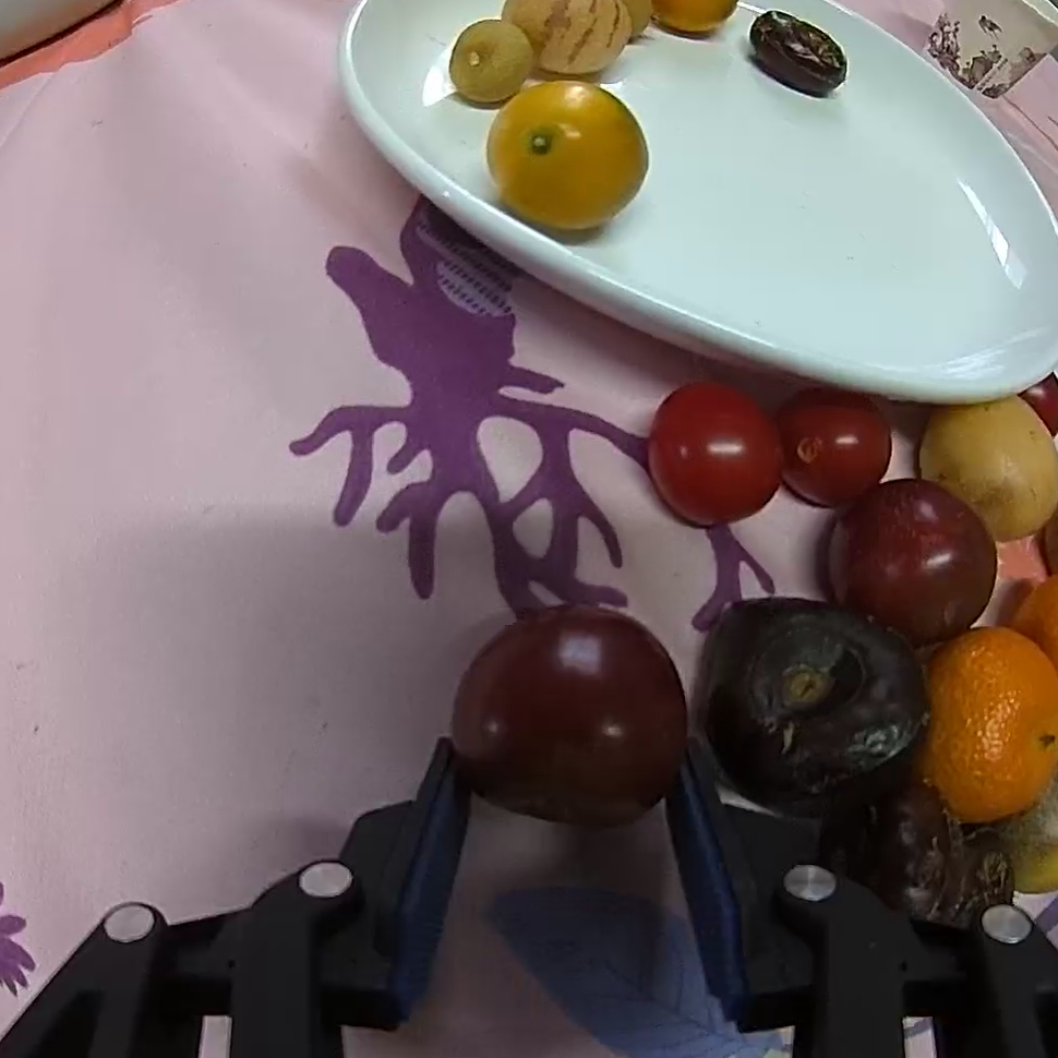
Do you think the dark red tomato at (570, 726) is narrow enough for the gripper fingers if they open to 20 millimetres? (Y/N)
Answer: N.
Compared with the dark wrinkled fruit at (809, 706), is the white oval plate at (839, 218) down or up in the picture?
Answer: up
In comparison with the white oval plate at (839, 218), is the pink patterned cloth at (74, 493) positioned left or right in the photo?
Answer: left
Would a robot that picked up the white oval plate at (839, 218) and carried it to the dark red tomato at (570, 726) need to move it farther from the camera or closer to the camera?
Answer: closer
